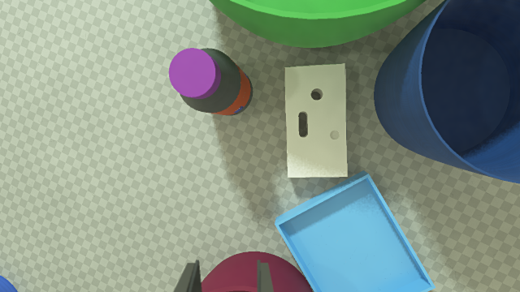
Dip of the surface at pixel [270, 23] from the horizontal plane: 88°
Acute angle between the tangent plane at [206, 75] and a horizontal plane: 0°
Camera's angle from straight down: 8°
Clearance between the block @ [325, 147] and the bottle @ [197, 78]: 31mm
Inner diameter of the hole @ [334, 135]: 8mm
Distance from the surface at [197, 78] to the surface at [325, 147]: 125mm
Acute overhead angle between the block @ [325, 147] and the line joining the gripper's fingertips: 88°
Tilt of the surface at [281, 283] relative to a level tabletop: 89°
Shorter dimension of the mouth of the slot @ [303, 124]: 8mm
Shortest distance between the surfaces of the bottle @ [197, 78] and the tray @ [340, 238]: 105mm
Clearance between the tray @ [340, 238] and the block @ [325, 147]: 7mm
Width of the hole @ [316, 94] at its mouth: 10mm
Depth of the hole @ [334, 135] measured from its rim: 3mm
